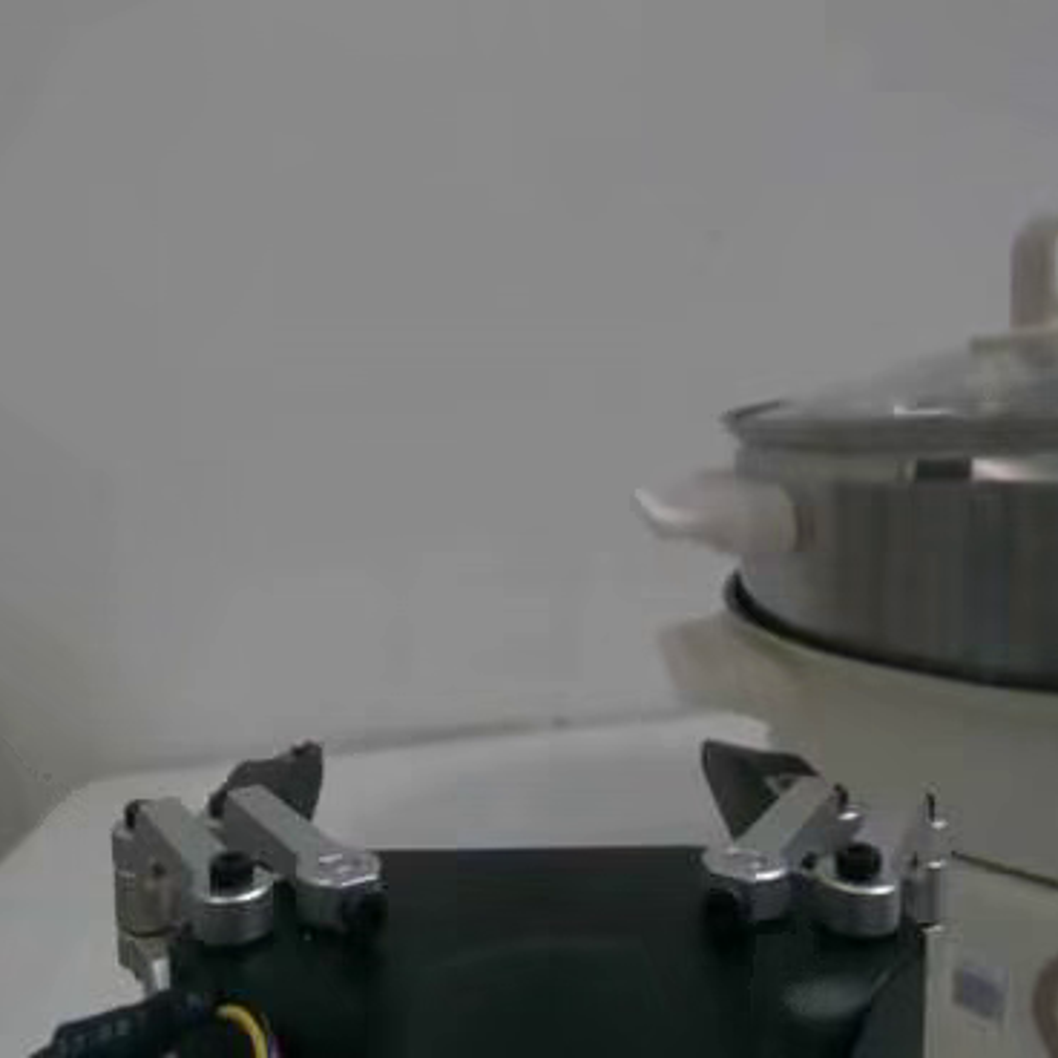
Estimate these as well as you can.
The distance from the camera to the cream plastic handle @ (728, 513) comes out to 32 cm.
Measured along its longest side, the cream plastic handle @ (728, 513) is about 5 cm.
